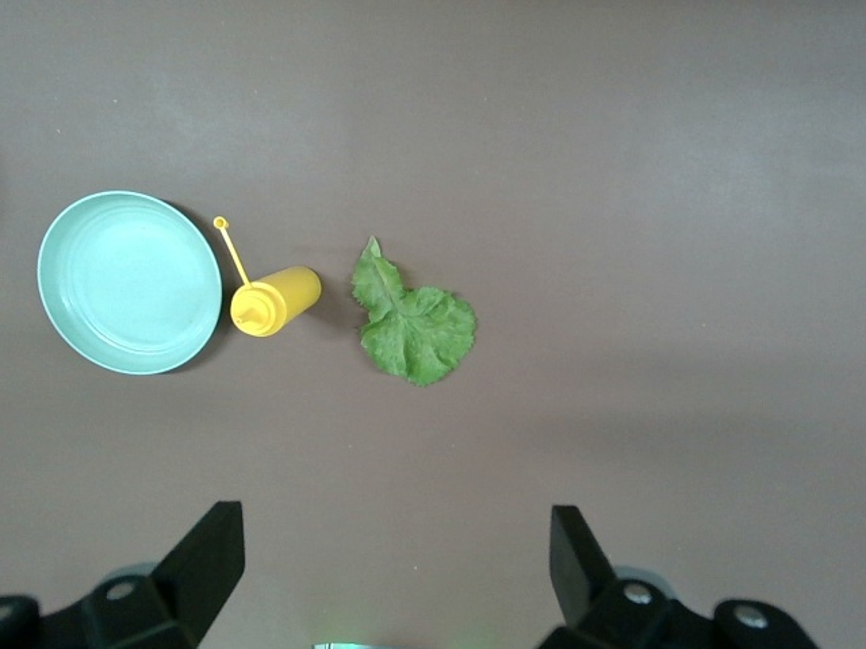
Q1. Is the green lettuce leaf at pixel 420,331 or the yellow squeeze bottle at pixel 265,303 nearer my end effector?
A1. It's the yellow squeeze bottle that's closer.

